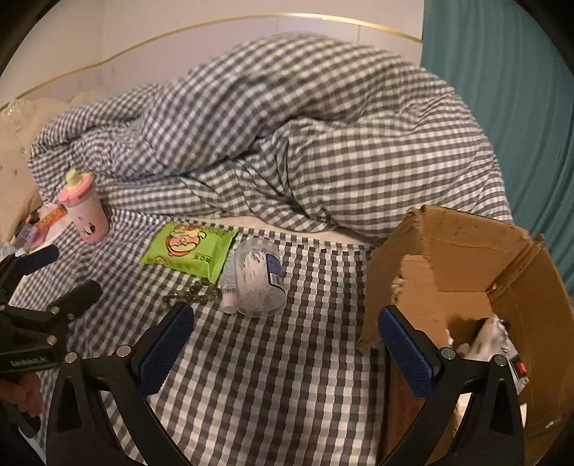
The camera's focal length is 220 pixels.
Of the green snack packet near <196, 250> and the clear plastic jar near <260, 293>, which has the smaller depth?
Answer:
The clear plastic jar
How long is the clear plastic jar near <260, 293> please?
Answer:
10.3 cm
